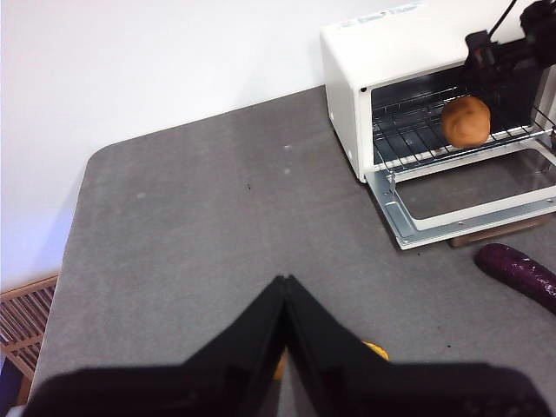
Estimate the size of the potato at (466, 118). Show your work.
True size ≈ 7.5 cm
Edges: (466, 95), (466, 148)
Size in pixels = 148 - 95 = 53 px
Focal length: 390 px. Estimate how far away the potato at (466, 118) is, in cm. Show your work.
Depth = focal length × true size / size in pixels = 390 × 7.5 / 53 = 55.2 cm
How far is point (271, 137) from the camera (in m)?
0.808
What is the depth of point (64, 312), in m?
0.603
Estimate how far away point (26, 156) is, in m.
0.883
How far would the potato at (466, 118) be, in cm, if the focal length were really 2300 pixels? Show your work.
Depth = focal length × true size / size in pixels = 2300 × 7.5 / 53 = 325.5 cm
